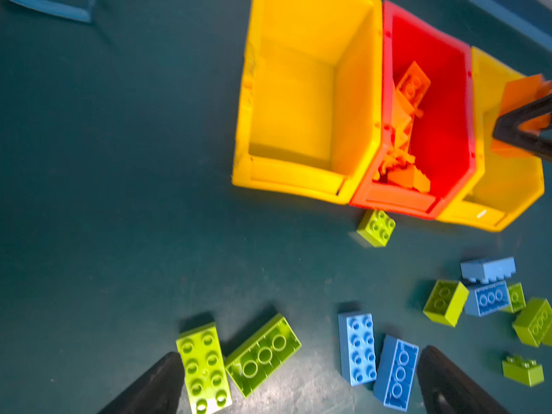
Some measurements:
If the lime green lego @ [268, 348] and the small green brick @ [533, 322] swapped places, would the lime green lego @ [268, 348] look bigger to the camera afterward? no
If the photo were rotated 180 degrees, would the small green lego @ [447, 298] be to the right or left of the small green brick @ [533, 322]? right
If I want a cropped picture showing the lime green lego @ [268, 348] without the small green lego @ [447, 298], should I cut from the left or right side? right
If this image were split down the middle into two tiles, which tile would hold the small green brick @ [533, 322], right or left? right
